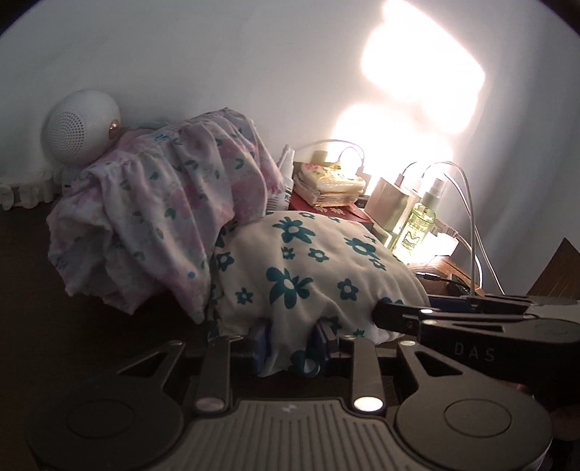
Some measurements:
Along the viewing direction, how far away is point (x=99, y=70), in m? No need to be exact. 0.19m
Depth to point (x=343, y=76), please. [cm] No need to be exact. 30cm
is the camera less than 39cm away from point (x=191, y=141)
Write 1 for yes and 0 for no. 1
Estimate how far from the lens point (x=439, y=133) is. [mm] 410mm
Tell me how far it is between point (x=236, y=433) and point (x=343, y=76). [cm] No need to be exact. 40cm
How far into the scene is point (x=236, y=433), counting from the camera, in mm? 53mm
